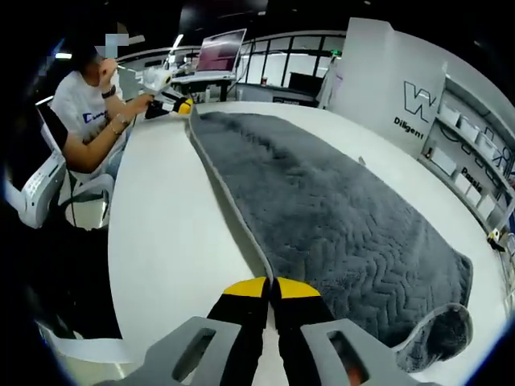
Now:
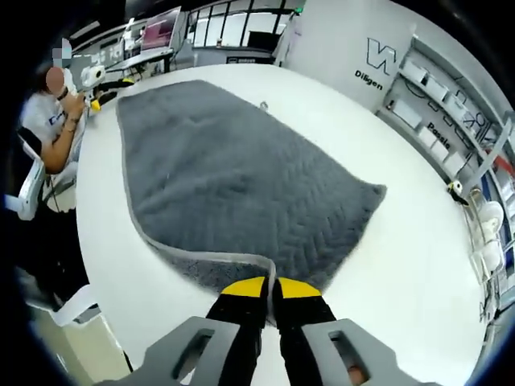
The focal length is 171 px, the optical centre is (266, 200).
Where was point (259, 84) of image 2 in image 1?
[334, 131]
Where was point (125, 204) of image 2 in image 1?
hidden
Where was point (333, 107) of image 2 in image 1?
[403, 164]
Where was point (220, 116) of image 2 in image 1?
[331, 168]
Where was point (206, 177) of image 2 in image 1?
[361, 262]
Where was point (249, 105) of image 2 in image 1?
[349, 159]
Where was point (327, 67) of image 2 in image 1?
[368, 114]
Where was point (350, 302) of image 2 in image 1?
out of view
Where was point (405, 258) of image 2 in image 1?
out of view
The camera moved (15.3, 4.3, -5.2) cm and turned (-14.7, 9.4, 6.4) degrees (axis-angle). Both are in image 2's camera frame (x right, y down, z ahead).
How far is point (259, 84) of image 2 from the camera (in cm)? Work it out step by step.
Same point in image 1: (334, 131)
Lens distortion: too large to triangulate
Depth ≈ 54.6 cm
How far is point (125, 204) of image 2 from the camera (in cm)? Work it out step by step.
Same point in image 1: hidden, so can't triangulate
Depth ≈ 17.1 cm
